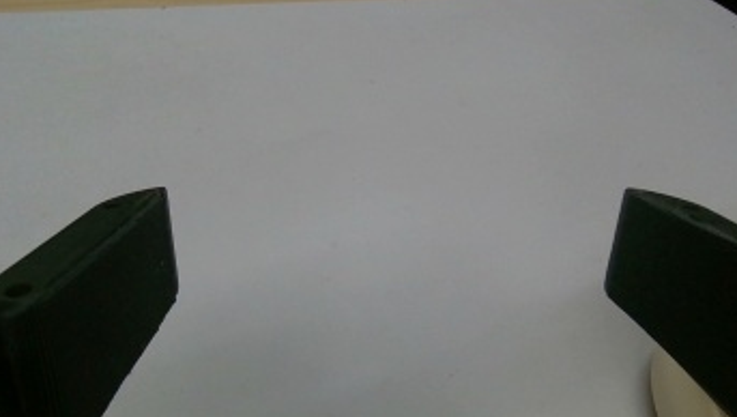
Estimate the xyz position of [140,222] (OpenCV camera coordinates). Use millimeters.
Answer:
(-37, 2, 75)

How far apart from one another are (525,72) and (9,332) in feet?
1.201

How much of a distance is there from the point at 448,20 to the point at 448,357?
298 mm

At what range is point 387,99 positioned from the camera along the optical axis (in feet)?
0.997

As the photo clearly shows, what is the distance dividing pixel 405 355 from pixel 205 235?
0.342 ft

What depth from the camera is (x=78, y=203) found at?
0.211 meters

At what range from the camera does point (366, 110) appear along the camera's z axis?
0.961 feet

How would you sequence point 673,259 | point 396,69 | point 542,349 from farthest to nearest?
point 396,69 → point 542,349 → point 673,259

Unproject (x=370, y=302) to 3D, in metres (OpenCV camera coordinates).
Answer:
(0.001, 0.041, 0.207)

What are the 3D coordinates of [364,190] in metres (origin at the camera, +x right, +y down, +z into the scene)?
(-0.002, -0.010, 0.249)

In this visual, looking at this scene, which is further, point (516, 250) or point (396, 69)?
point (396, 69)

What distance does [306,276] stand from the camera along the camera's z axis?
0.686 feet

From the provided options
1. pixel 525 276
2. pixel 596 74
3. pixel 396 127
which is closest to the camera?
pixel 525 276

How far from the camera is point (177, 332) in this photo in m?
0.182

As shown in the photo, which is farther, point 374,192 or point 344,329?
point 374,192

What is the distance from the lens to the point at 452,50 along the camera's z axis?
14.18 inches

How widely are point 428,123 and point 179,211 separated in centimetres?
16.0

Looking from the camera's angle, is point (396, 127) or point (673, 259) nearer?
point (673, 259)

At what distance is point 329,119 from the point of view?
0.921 ft

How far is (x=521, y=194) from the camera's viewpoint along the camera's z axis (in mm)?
269

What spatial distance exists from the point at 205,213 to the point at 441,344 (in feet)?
0.408

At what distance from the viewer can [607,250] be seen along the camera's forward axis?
253 millimetres

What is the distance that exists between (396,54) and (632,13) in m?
0.295
